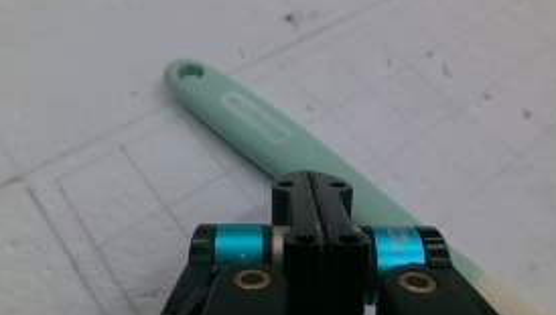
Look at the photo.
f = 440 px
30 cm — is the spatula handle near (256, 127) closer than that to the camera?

yes

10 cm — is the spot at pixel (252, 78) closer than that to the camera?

no

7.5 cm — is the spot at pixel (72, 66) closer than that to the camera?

no

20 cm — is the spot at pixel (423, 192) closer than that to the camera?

yes

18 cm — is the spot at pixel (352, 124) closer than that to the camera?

yes

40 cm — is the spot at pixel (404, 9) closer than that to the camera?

yes

